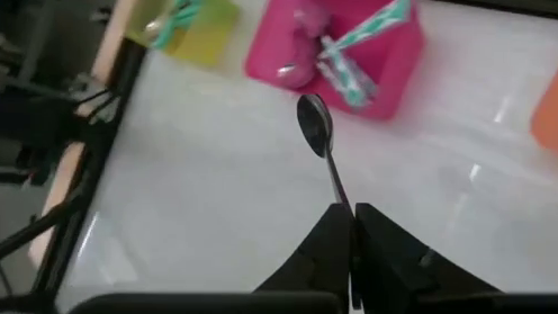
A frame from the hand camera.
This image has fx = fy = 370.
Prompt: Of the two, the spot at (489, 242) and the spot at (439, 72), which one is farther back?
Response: It's the spot at (439, 72).

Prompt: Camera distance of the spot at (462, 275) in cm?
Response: Around 6.1 cm.

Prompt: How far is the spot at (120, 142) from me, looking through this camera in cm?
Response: Estimated at 72.3 cm.

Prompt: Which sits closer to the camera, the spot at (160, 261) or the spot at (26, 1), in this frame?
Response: The spot at (160, 261) is closer to the camera.

